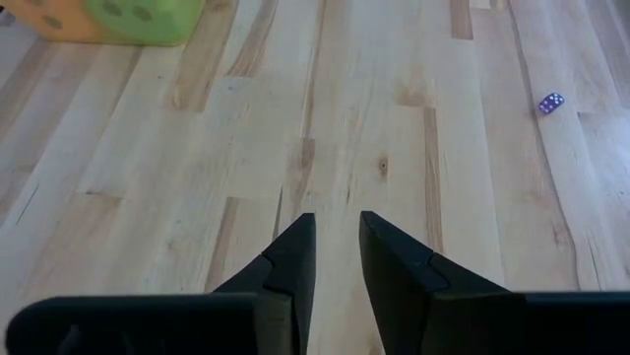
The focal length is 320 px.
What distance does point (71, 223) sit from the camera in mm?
257

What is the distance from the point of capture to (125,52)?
33.9cm

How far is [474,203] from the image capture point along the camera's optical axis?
260 millimetres

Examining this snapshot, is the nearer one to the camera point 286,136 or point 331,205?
point 331,205

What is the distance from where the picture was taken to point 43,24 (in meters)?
0.320

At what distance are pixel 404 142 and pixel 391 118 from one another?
2.7 centimetres

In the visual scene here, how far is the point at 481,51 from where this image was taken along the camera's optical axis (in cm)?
33.3

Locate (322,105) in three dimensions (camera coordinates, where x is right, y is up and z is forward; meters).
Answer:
(0.009, 0.068, 0.305)

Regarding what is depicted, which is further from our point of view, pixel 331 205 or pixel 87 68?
pixel 87 68

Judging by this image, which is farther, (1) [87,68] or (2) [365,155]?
(1) [87,68]

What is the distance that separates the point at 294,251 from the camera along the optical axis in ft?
0.248

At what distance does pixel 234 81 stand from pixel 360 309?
0.238 m

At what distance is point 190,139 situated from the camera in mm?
290

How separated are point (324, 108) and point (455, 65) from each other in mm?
145

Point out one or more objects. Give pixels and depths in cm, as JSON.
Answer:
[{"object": "tiny purple die", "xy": [549, 104], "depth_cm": 29.1}]

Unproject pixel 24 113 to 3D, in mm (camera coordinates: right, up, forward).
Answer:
(-278, 60, 305)

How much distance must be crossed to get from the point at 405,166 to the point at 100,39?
339 millimetres

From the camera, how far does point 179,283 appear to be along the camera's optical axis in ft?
0.774
